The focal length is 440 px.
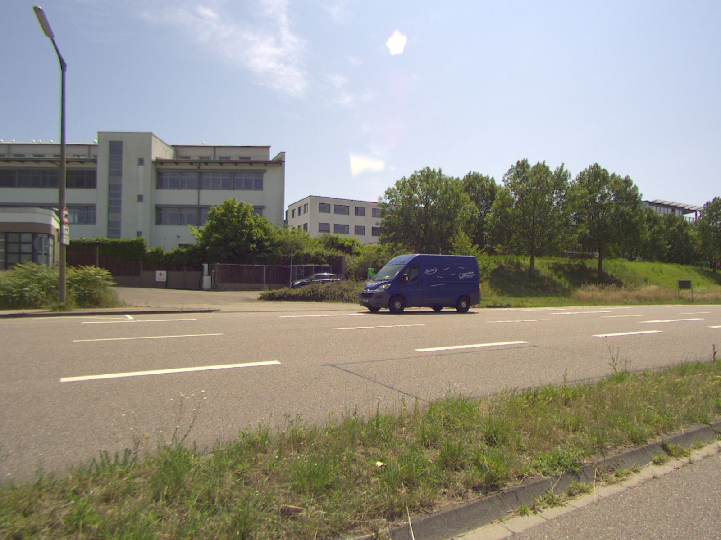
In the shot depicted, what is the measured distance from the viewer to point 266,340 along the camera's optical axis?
907 cm

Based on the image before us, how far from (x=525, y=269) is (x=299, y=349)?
118ft

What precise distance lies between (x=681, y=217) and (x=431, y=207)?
5186cm

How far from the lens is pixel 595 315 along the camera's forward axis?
16682mm

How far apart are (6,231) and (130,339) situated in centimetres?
2353

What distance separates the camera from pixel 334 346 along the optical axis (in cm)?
860

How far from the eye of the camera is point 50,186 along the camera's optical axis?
166 ft

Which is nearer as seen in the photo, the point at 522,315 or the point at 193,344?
the point at 193,344

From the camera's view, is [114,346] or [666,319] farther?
[666,319]

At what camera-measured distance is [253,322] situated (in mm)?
12316

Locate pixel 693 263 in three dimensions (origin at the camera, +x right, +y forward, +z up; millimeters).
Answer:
(45158, 60763, 838)

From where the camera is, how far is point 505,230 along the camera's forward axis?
48.6 metres

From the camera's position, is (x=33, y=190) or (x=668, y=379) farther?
(x=33, y=190)

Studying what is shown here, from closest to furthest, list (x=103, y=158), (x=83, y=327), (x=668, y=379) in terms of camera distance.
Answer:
(x=668, y=379), (x=83, y=327), (x=103, y=158)

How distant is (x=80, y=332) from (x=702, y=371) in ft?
38.4

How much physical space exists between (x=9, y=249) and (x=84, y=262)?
12.4 meters

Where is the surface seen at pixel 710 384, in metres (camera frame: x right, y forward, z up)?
(4.39, 5.61, -1.38)

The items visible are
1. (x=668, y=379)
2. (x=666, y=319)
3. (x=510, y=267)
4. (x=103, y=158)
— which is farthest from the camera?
(x=103, y=158)

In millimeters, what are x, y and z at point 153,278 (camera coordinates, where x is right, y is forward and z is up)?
(-18525, 39507, -742)

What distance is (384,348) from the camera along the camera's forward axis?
27.7ft

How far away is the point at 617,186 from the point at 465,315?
3487 centimetres

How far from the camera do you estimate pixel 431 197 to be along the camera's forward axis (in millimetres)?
39410

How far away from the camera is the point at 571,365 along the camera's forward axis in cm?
726
